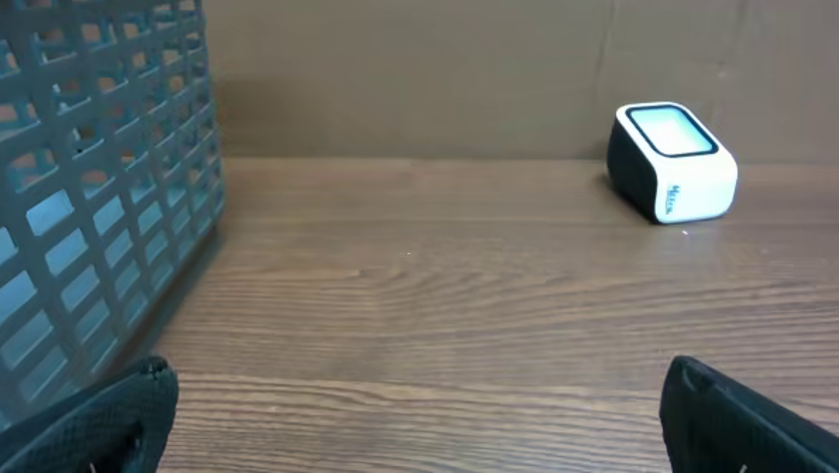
Operator: Can you confirm the white barcode scanner at <671, 164> lies to the right of the end effector?
Robot: Yep.
Operator: Forward gap along the approach axis between gripper tips and the white barcode scanner at <671, 164>? Round it.
Robot: Measured along the approach axis, the fingertips are short of the white barcode scanner at <671, 164> by 35 centimeters.
